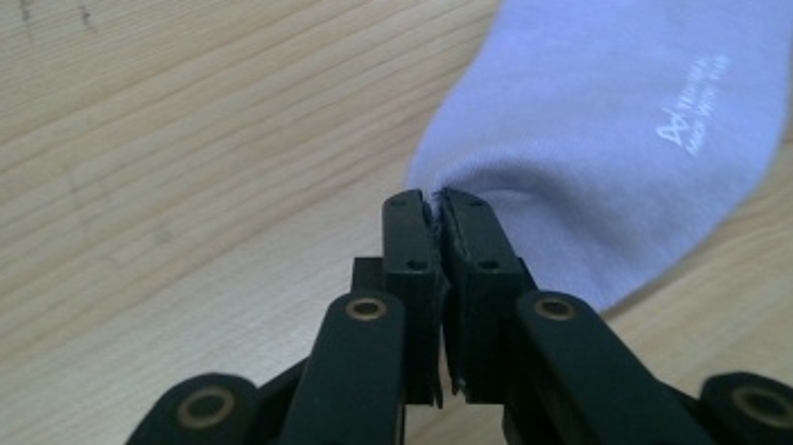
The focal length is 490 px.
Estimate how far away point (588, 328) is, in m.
0.068
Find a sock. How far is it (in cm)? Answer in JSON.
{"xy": [629, 102], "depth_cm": 14.1}
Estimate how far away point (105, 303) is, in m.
0.143
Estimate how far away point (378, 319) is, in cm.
7.1
